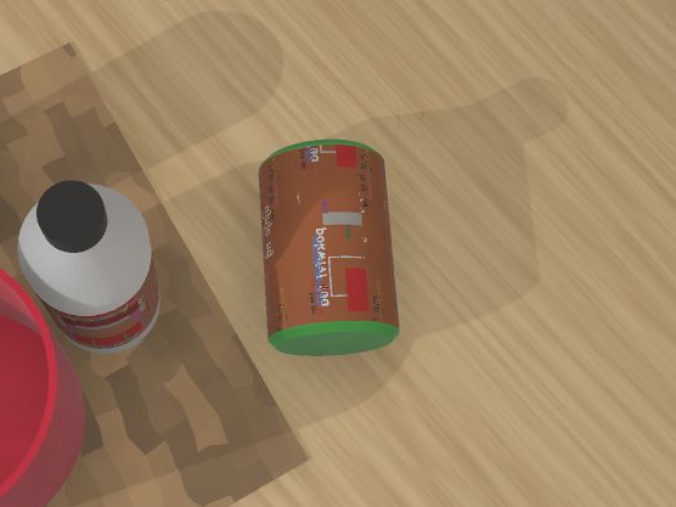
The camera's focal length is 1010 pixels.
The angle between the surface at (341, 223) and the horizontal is 6°.
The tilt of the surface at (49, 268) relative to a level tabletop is 59°.
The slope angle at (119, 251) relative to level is 59°.
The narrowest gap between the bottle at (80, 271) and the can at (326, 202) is 61 millimetres.
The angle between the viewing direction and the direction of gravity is 18°.
